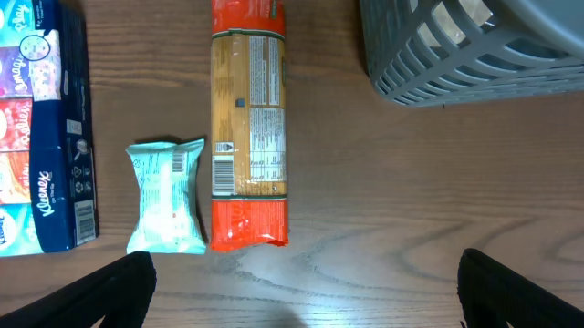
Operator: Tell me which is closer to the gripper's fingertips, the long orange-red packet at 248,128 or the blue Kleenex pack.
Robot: The long orange-red packet
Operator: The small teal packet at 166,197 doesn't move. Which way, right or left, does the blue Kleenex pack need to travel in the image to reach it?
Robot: Right
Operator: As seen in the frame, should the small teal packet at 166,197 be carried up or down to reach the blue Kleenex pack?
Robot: Up
